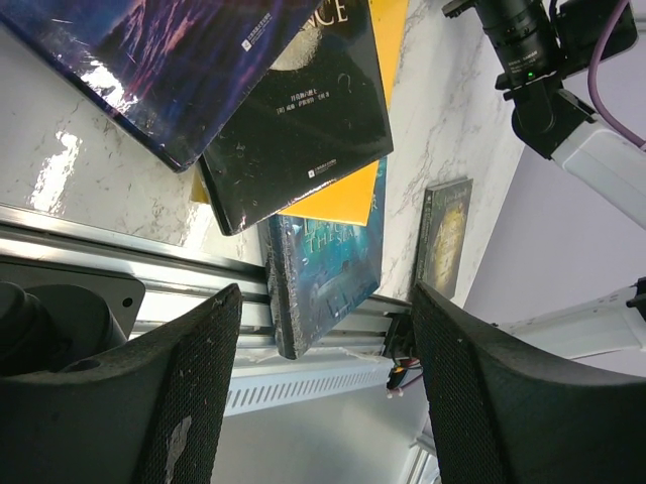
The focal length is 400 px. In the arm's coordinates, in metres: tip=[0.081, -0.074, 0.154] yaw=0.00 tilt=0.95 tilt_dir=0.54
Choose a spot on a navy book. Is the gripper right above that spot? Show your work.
Navy book: at (169, 66)
Where the gripper would land: (130, 205)
Error right in the picture: about 0.009 m
Error up in the picture: about 0.078 m
Picture right, in the arm's axes = (cos(yaw), sin(yaw)) = (cos(0.00), sin(0.00)) = (1.000, 0.000)
Picture up, in the arm's axes = (-sin(yaw), cos(yaw)) = (0.000, 1.000)
Move = error right * picture right + error up * picture up = 0.009 * (1.000, 0.000) + 0.078 * (0.000, 1.000) = (0.009, 0.078) m
Goal = tip + move = (0.081, -0.074) + (0.009, 0.078) = (0.090, 0.004) m
Length of the move = sqrt(0.009^2 + 0.078^2) = 0.079 m
Lined up (within 0.02 m)? 0.079 >= 0.02, so no
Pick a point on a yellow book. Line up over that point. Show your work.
Yellow book: at (344, 202)
Where the gripper would land: (130, 205)
Error right in the picture: about 0.138 m
Error up in the picture: about -0.024 m
Picture right, in the arm's axes = (cos(yaw), sin(yaw)) = (cos(0.00), sin(0.00)) = (1.000, 0.000)
Picture up, in the arm's axes = (-sin(yaw), cos(yaw)) = (0.000, 1.000)
Move = error right * picture right + error up * picture up = 0.138 * (1.000, 0.000) + (-0.024) * (0.000, 1.000) = (0.138, -0.024) m
Goal = tip + move = (0.081, -0.074) + (0.138, -0.024) = (0.219, -0.098) m
Length of the move = sqrt(0.138^2 + (-0.024)^2) = 0.140 m
Lined up to begin with (within 0.02 m)? 0.140 >= 0.02, so no
